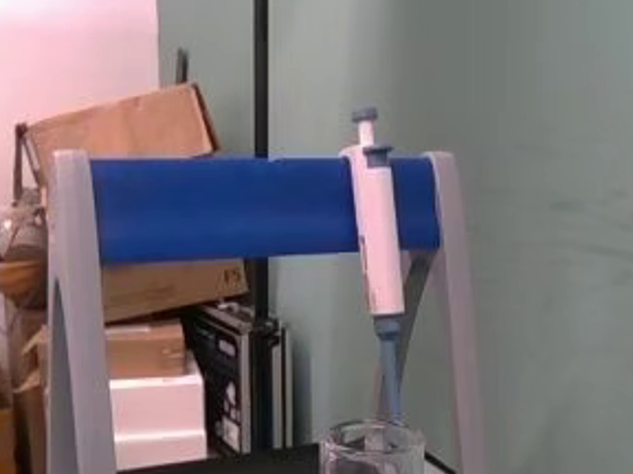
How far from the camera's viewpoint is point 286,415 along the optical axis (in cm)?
175.8

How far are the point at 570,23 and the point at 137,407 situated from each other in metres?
1.091

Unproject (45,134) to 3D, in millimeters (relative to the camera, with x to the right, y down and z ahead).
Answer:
(-534, -199, 1718)

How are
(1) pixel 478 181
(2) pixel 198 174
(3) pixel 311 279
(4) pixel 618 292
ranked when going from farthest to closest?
(3) pixel 311 279
(1) pixel 478 181
(4) pixel 618 292
(2) pixel 198 174

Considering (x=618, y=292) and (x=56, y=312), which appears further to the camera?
(x=618, y=292)

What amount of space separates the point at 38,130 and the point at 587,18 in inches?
44.56

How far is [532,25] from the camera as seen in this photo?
3.422 ft

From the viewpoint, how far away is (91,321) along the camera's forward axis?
51.7cm

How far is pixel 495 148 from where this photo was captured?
3.674ft

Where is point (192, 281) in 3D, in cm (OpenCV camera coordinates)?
(-26.1, 9.7, 182.1)

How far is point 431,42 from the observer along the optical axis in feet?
4.081

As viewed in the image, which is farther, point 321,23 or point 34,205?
point 34,205

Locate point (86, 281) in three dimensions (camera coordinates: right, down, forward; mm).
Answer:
(-138, 28, 520)

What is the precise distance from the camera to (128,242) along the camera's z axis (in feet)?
1.795

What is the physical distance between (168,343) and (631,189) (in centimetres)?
107.1

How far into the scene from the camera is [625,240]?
3.020 ft

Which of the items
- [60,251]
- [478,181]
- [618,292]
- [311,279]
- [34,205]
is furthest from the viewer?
[34,205]

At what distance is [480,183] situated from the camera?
115.3 centimetres

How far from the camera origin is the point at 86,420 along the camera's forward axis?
512 mm

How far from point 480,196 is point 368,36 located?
0.395 meters

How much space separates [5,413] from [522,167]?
145.1 centimetres

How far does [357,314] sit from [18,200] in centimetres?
95.6
